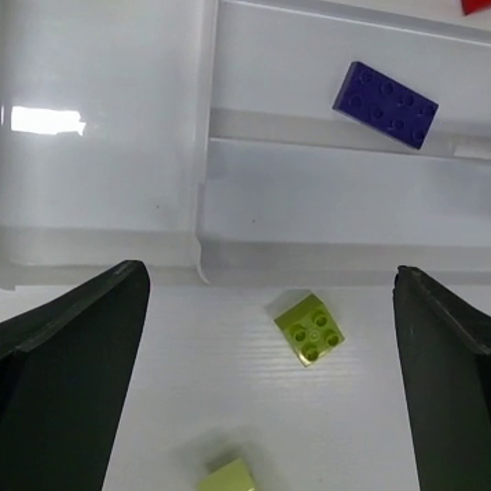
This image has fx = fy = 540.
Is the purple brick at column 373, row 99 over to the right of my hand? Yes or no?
yes
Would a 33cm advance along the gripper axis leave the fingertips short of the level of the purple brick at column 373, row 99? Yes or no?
no
